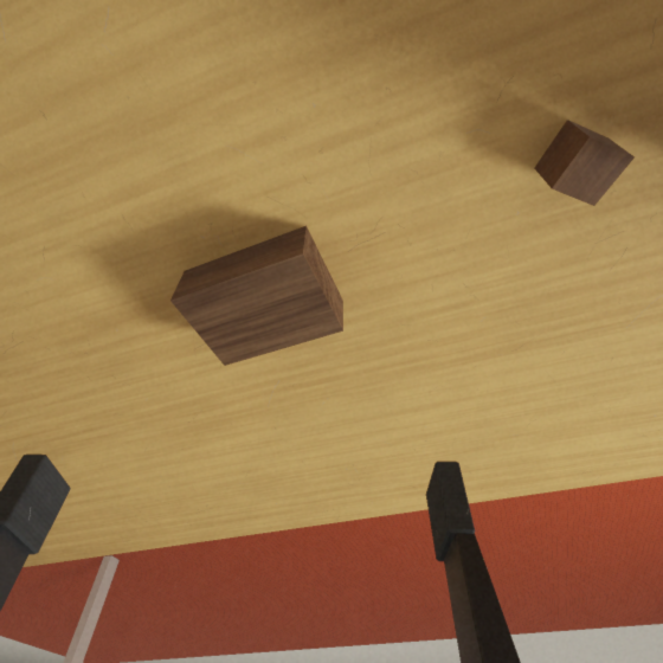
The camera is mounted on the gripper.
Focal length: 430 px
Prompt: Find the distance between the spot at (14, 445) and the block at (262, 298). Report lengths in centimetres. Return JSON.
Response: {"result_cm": 28.7}

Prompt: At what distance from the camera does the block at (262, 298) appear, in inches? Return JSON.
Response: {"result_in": 8.5}

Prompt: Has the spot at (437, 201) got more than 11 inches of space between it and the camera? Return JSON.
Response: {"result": false}

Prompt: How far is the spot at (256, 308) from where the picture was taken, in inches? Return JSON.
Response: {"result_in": 8.6}

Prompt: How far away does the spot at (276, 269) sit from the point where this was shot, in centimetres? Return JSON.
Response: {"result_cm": 20.4}

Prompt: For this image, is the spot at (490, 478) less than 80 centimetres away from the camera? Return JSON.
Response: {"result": true}

